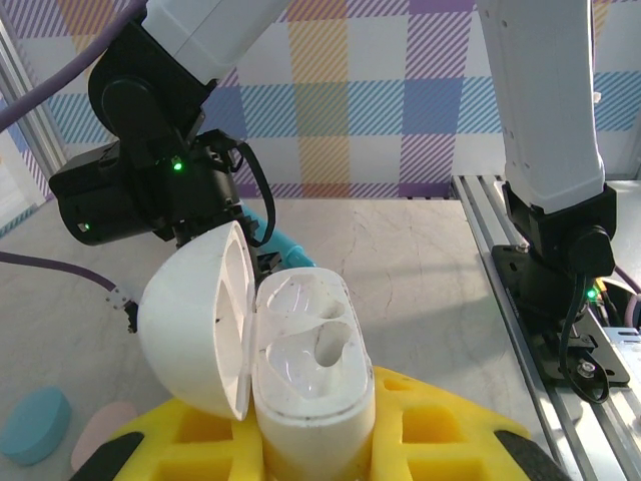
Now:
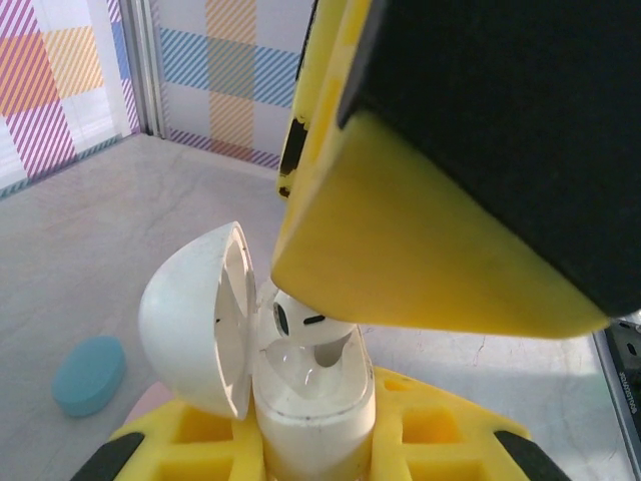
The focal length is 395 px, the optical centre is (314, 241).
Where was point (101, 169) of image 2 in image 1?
[20, 242]
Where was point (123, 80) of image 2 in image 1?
[23, 153]
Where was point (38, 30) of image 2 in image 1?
out of view
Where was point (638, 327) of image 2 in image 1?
[518, 247]
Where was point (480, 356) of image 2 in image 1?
[389, 309]
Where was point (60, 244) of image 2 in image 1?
out of view
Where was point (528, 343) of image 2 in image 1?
[429, 286]
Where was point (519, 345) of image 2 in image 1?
[422, 290]
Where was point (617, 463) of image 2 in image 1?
[506, 360]
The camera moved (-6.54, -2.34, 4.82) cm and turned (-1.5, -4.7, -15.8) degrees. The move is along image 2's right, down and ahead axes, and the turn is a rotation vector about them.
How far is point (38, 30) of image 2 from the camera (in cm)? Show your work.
In image 1: out of view, so can't triangulate
Depth ≈ 51.5 cm
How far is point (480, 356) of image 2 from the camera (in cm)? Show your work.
In image 1: (389, 309)
Lens distortion: small
With the camera's turn undone = (389, 309) rotated by (1.5, 4.7, 15.8) degrees = (402, 322)
Parallax in x = 402 − 480 = -78 px
Pixels from centre = 402 − 314 = 88 px
Depth = (focal length × move right − pixels from centre × move ahead) ÷ parallax = (395 × (-6.54) − 88 × 4.82) ÷ (-78) = (-2583.3 − 424.16) ÷ (-78) = -3007.46 ÷ (-78) = 38.6 cm
